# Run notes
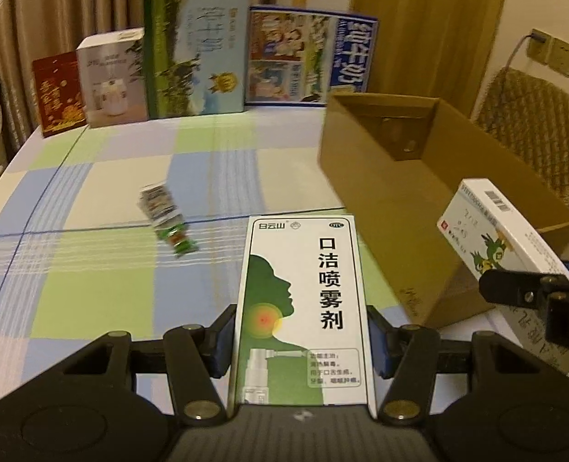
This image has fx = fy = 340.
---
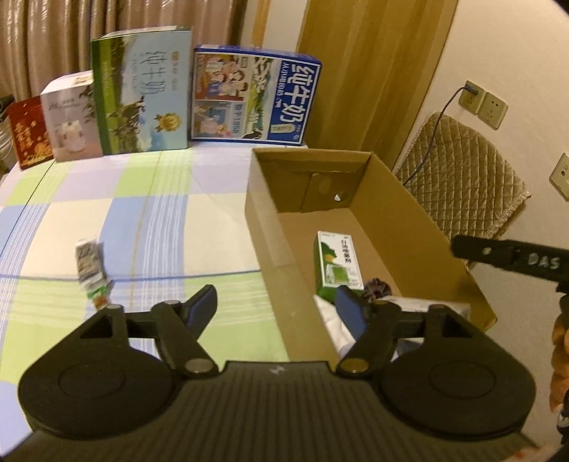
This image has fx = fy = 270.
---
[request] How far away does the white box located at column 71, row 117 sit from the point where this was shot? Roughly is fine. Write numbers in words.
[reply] Forty centimetres.
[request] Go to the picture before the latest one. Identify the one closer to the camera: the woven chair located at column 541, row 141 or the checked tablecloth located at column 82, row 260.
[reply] The checked tablecloth.
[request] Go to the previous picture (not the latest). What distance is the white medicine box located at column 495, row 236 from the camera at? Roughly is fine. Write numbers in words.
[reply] Sixteen centimetres.
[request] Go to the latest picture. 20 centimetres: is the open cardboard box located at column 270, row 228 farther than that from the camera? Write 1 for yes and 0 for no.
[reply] 1
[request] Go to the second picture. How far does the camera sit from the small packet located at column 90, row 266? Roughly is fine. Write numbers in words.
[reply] Thirty centimetres.
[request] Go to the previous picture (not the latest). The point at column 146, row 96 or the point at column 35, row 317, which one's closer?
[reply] The point at column 35, row 317.
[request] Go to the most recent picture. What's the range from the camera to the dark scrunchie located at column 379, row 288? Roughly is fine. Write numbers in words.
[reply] Thirty-five centimetres.
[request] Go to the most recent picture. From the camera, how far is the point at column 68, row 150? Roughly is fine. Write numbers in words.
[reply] Forty-five centimetres.
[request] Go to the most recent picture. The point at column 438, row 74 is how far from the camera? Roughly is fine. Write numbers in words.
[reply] Sixty-eight centimetres.
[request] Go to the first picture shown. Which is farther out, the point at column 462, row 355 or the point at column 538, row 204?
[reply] The point at column 538, row 204.
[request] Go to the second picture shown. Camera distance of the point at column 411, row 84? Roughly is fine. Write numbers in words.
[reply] Seventy-one centimetres.
